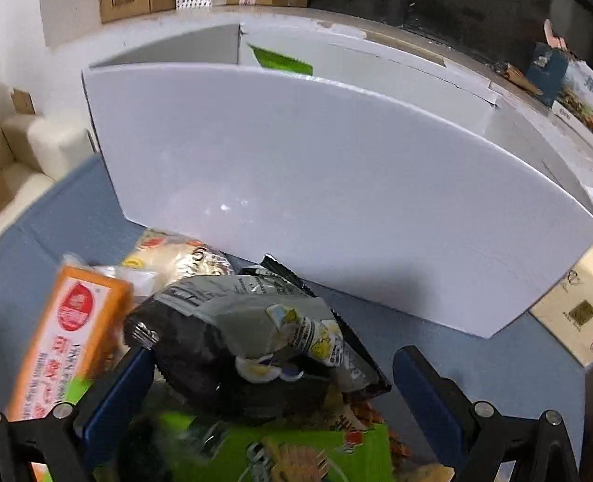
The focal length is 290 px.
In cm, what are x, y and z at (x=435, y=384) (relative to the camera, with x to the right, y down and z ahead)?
(4.6, 4.5, 7.7)

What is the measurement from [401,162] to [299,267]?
0.091 meters

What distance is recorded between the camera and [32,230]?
0.572 ft

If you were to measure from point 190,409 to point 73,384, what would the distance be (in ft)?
0.202

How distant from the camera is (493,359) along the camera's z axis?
0.511 feet

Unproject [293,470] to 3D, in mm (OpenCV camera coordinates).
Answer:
(1, 81, 78)

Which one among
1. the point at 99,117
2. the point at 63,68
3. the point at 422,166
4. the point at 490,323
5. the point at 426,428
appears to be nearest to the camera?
the point at 426,428

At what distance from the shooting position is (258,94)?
101 mm

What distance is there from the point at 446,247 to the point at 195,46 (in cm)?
24.0

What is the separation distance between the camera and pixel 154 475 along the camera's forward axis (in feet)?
0.221

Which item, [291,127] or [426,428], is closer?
[426,428]

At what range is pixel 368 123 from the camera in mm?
97

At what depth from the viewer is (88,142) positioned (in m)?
0.569

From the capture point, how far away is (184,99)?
0.108 m

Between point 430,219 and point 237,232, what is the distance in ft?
0.346

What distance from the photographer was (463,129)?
8.6 centimetres

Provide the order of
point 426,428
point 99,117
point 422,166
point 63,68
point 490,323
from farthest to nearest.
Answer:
point 63,68
point 490,323
point 99,117
point 422,166
point 426,428

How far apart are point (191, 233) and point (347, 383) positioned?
132 mm

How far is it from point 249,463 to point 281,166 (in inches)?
4.71

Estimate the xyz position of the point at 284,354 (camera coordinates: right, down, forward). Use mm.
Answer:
(-4, 39, 93)

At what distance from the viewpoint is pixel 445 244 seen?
0.125 meters

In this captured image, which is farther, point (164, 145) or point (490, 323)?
point (490, 323)

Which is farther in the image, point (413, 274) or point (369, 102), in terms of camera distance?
point (413, 274)
